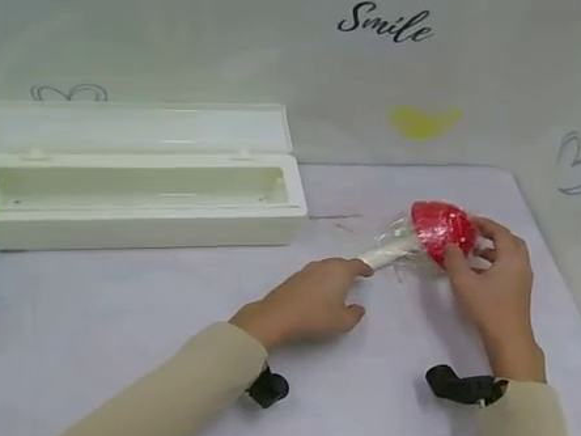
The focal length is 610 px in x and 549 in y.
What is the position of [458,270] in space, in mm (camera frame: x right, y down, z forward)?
(167, 60, 633)

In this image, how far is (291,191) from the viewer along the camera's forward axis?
0.672m

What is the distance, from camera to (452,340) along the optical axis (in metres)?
0.681

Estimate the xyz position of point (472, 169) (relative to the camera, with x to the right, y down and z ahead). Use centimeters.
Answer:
(25.3, -7.5, 89.4)

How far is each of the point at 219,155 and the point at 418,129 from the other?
252 millimetres

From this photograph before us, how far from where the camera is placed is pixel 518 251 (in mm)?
649

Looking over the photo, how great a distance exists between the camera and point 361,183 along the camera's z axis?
83.3cm

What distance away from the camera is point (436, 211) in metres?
0.701

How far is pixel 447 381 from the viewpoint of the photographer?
590mm

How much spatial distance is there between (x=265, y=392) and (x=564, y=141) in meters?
0.503

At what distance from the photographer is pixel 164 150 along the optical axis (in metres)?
0.661

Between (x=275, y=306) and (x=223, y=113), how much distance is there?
27.3 centimetres

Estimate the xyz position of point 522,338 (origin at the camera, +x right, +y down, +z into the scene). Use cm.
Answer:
(21.6, 12.6, 59.4)

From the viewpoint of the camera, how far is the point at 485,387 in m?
0.572

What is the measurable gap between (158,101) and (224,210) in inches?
6.19

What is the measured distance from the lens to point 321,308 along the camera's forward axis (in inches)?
22.17
